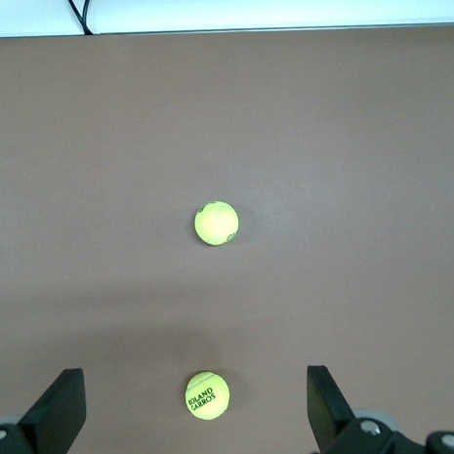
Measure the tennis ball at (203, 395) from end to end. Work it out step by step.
Real size ≈ 6.4 cm
Opposite edges: (185, 395), (228, 395)
Apparent size = 228 - 185 = 43 px
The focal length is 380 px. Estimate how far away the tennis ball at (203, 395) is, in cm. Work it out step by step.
Depth = focal length × real size / apparent size = 380 × 6.4 / 43 = 56.6 cm
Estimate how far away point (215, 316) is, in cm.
61.5
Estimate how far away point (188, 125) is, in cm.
61.8
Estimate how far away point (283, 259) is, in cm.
62.0
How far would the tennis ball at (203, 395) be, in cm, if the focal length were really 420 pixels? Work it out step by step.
Depth = focal length × real size / apparent size = 420 × 6.4 / 43 = 62.5 cm
